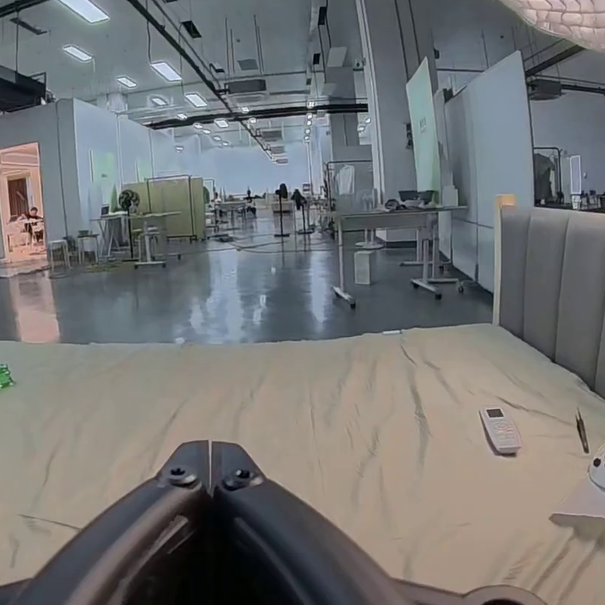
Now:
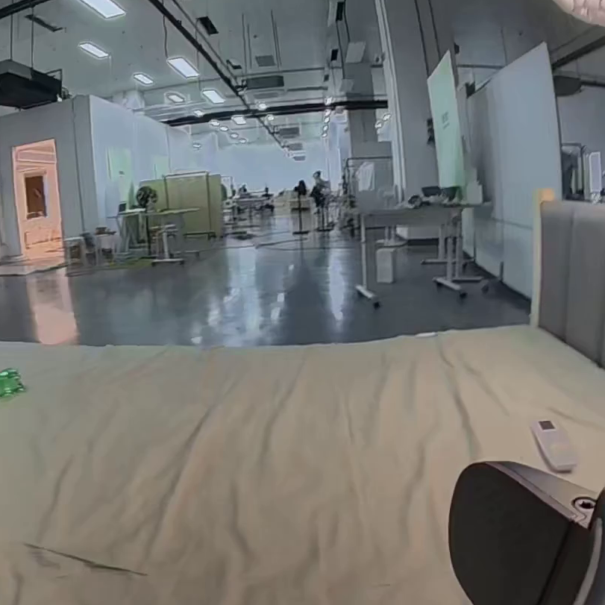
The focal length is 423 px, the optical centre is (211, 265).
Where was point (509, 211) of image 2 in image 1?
[483, 214]
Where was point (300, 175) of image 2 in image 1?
[281, 178]
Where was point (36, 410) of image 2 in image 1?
[26, 402]
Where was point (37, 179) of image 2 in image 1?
[20, 182]
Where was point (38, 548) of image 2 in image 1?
[31, 518]
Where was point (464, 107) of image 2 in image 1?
[441, 112]
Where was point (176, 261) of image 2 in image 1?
[158, 264]
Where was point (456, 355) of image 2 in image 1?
[417, 351]
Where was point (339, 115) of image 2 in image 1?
[320, 118]
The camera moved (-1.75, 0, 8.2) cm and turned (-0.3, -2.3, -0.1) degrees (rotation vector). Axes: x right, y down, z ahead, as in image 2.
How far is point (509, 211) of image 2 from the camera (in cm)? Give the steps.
In image 1: (483, 214)
Lens distortion: too large to triangulate
Depth ≈ 287.1 cm
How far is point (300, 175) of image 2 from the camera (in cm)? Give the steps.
In image 1: (281, 178)
Lens distortion: small
Corrected for the turn = (281, 178) rotated by (0.3, 2.3, 0.1) degrees = (299, 175)
Shift in x = 299 - 300 = -1 px, too small to triangulate
Depth ≈ 732.0 cm
